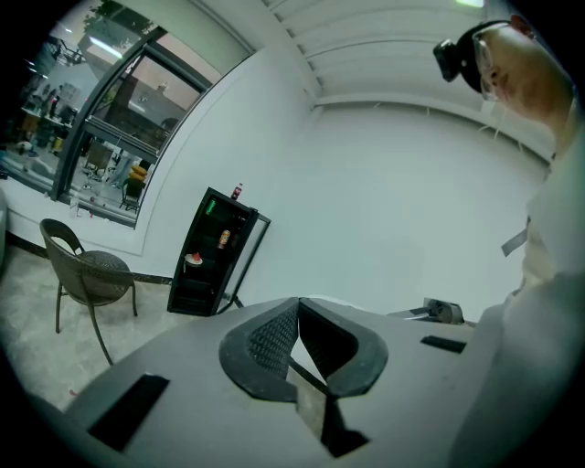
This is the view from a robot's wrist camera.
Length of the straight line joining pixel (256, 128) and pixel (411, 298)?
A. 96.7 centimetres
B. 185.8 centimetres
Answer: B
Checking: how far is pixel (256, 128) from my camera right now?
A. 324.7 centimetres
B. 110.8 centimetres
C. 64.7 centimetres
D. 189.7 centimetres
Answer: B
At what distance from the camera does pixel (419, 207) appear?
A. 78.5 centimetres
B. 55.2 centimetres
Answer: A
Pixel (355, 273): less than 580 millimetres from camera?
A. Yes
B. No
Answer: B
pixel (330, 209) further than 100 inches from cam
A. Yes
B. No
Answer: B
